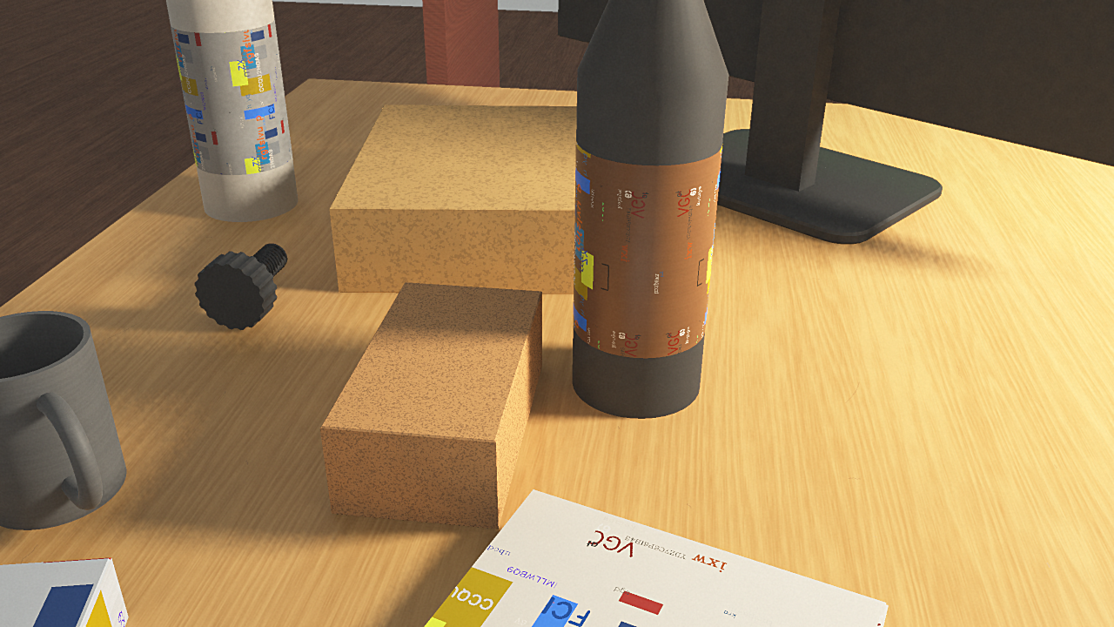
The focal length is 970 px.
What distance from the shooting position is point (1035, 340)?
0.628 m

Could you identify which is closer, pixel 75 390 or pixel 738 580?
pixel 738 580

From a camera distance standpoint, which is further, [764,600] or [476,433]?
[476,433]

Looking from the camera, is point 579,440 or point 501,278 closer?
point 579,440

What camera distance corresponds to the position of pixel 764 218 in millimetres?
790

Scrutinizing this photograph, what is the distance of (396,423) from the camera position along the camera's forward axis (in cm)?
45.2

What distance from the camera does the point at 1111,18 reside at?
2.094 feet

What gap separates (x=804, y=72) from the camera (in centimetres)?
78.0

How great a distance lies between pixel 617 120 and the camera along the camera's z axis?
0.470m

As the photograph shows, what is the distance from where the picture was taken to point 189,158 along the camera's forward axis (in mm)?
2999

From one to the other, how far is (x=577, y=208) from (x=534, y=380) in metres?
0.108

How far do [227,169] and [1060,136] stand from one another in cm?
61.7

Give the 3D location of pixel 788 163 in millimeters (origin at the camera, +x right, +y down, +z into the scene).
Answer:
(195, -126, 821)

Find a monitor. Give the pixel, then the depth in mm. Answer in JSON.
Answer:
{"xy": [900, 70], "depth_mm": 752}

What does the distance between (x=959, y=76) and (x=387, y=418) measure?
513 millimetres

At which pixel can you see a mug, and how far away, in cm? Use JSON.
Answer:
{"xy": [46, 403], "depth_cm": 42.9}

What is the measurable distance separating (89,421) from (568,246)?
1.046 feet

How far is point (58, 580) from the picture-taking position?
387mm

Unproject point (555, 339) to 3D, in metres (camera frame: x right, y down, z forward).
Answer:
(-0.001, 0.016, 0.625)
